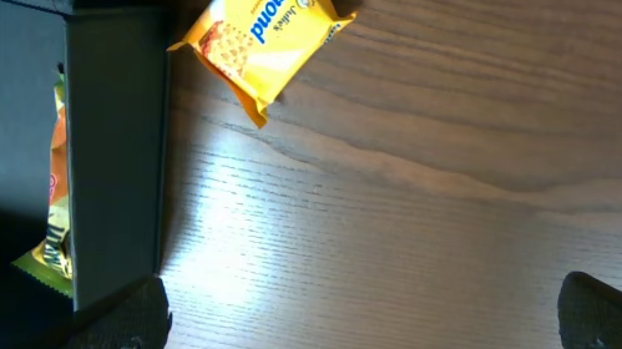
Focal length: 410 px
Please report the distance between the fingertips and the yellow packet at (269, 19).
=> approx 14.1 centimeters
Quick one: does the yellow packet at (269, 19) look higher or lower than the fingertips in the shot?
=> higher
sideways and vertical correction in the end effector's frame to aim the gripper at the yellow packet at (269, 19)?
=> left: 4.1 centimeters, then up: 5.1 centimeters
